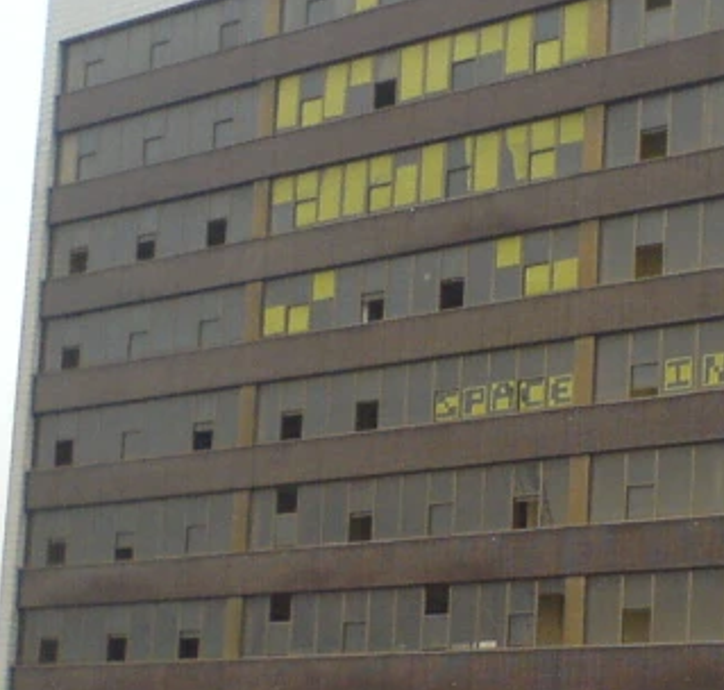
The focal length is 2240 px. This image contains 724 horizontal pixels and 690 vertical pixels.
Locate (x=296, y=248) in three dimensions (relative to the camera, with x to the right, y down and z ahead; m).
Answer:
(-1.93, -2.84, 66.49)

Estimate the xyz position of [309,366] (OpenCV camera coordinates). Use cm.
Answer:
(-151, 63, 6531)

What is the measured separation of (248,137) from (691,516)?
2052 centimetres

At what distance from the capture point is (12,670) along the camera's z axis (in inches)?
2846

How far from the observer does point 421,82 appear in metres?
64.3

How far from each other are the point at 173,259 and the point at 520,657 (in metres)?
18.7

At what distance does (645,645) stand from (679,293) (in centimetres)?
894

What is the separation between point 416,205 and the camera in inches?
2499

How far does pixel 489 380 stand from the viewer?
60.7 meters

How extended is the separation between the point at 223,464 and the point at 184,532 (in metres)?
2.62

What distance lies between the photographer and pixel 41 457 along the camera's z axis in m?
73.1

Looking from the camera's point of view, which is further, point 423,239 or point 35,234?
point 35,234

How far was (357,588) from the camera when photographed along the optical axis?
62.8m

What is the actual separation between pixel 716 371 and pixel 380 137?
1405 centimetres

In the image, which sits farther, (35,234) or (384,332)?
(35,234)

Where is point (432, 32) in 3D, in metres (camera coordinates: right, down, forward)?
(2.01, -8.89, 64.19)

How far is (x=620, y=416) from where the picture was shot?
5726cm

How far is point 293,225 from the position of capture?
220ft

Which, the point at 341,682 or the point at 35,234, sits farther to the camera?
the point at 35,234

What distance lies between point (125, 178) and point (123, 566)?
40.5 ft

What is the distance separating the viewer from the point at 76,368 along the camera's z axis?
2852 inches
